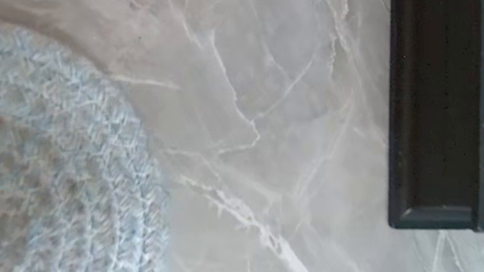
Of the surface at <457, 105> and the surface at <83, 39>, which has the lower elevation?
the surface at <83, 39>
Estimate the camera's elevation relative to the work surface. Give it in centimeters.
14.9 centimeters
